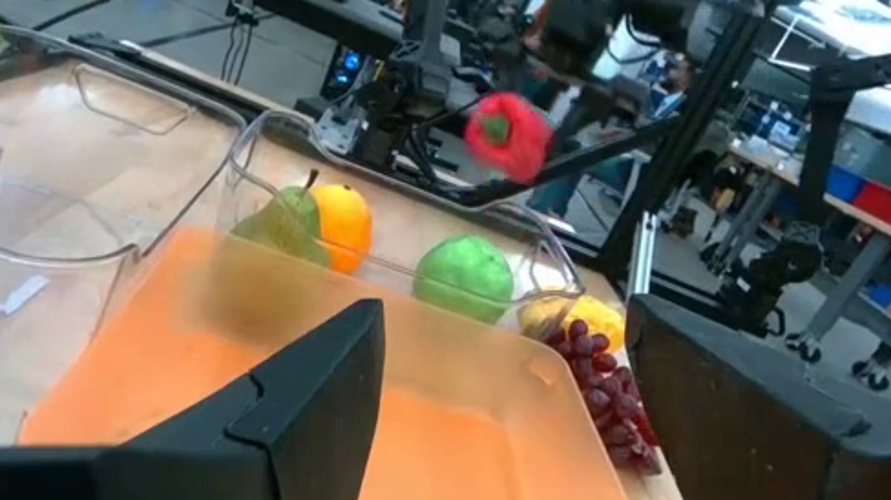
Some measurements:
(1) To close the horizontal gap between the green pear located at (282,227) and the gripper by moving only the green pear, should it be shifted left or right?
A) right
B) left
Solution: A
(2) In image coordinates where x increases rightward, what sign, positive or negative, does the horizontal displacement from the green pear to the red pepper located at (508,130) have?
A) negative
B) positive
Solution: B
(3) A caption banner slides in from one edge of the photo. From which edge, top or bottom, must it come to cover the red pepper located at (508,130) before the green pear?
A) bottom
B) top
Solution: B
